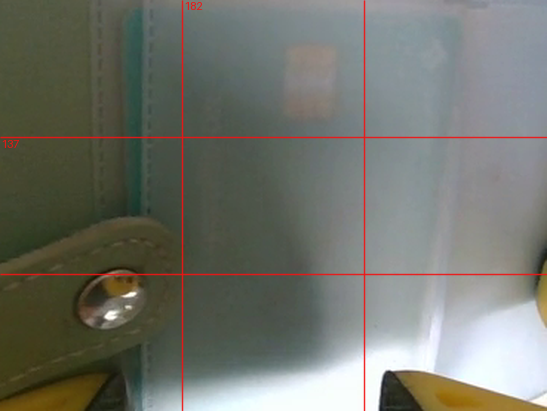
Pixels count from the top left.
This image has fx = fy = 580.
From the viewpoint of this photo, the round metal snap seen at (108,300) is 0.08 m away.
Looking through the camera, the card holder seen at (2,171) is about 0.08 m away.
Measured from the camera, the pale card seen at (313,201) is 0.10 m away.
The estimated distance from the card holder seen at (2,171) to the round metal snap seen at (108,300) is 0.02 m.
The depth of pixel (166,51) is 0.08 m.
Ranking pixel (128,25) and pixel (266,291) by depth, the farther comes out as pixel (266,291).
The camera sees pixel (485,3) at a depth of 0.11 m.
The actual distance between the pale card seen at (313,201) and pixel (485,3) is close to 0.05 m.
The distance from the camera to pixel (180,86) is 0.08 m.
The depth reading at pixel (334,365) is 0.11 m.
